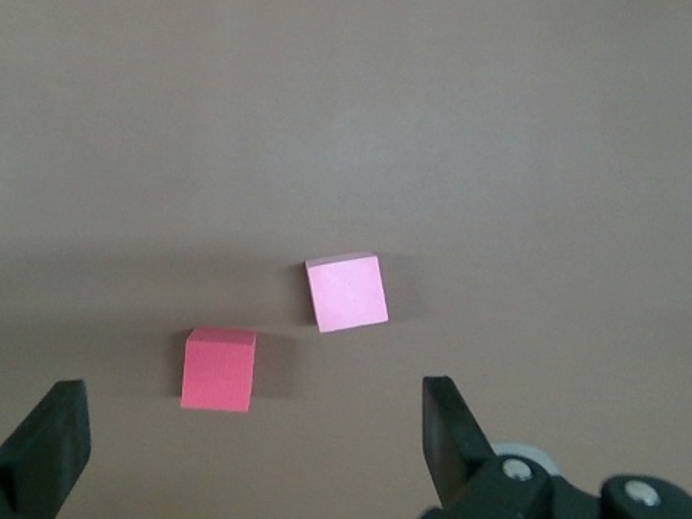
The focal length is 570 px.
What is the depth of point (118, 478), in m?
0.555
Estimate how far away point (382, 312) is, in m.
0.505
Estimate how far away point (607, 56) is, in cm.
57.4
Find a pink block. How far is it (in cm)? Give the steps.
Position in the image: (221, 353)
Edge pixels: (215, 408), (221, 328)
Apparent size = √((221 - 215)² + (408 - 328)²) = 80 px
Actual size ≈ 7.2 cm
Depth = focal length · actual size / apparent size = 570 · 7.2 / 80 = 51.3 cm
